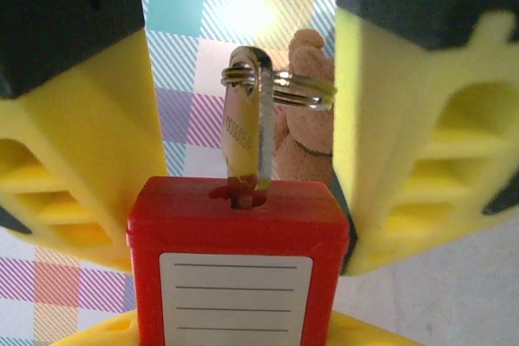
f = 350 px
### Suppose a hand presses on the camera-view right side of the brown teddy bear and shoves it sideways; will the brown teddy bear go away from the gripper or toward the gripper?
toward the gripper

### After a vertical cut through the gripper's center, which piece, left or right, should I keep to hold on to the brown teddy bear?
right

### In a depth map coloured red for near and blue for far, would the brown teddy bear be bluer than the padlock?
yes

